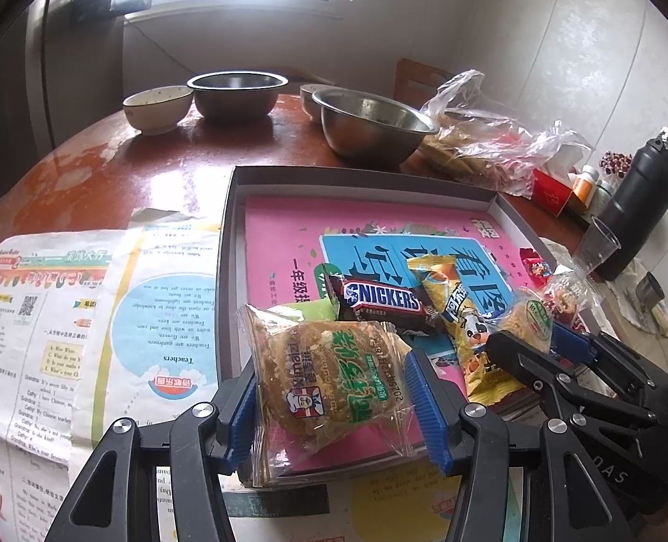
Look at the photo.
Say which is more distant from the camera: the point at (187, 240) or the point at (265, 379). the point at (187, 240)
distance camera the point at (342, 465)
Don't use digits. one hundred ten millimetres
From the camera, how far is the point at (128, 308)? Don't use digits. one hundred fifty-five millimetres
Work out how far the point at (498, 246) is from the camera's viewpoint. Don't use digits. two hundred seventy-eight millimetres
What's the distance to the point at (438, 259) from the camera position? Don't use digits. two hundred two millimetres
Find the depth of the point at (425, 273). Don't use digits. one hundred ninety-three millimetres
